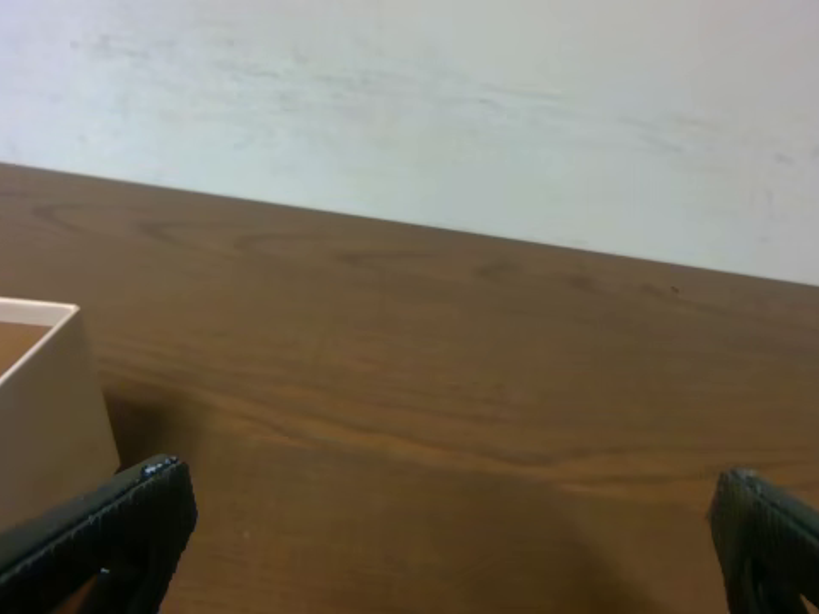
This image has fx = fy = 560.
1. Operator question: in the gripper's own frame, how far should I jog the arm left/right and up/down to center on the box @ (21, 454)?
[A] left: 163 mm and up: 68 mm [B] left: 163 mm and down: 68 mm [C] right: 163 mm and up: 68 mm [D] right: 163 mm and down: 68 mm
[B]
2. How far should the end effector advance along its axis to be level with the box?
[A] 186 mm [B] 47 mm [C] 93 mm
[C]
